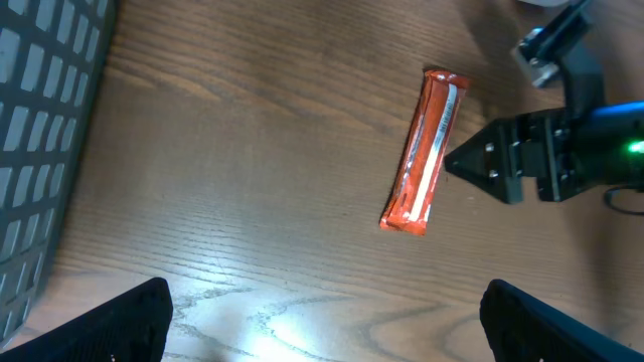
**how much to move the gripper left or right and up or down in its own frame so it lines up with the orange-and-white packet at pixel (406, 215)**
Right by 8.8 cm and down by 11.4 cm.

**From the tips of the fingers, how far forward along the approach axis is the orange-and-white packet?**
22.7 cm.

